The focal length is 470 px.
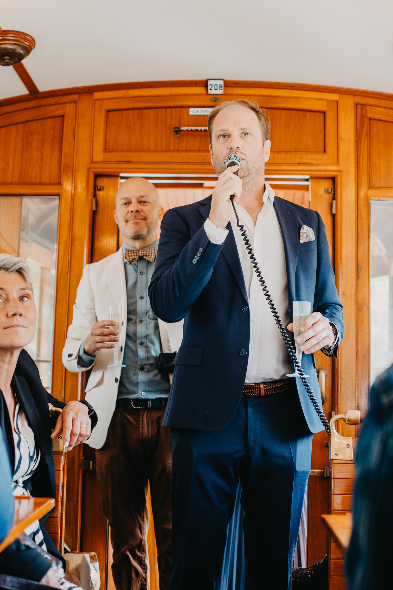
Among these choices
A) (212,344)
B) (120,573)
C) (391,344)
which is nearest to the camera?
(212,344)

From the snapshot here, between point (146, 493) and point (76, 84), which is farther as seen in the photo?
point (76, 84)

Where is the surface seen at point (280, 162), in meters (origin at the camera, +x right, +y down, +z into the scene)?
(0.53, -0.84, 2.99)

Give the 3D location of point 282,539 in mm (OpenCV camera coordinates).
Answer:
(264, 754, 1453)

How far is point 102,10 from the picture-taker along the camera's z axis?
2.33 metres

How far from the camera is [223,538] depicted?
1.47 m

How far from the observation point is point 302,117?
120 inches

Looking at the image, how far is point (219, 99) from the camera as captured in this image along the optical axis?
3.04 m

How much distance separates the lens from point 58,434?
5.38ft

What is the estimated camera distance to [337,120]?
304 cm

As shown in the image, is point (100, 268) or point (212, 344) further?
point (100, 268)

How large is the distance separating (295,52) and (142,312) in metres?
1.70

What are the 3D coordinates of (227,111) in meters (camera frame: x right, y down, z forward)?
(0.11, -0.67, 1.72)

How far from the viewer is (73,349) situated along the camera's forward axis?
254cm

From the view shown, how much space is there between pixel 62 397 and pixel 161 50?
2122 millimetres

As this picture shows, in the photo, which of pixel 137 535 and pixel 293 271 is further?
pixel 137 535

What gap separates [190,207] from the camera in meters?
1.71

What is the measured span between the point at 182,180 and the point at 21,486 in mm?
2172

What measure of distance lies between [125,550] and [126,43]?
8.71 ft

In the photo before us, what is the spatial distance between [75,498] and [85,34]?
2609 mm

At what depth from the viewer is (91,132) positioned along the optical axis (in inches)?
121

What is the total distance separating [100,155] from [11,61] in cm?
72

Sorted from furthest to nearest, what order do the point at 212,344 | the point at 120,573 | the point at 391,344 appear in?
the point at 391,344 → the point at 120,573 → the point at 212,344
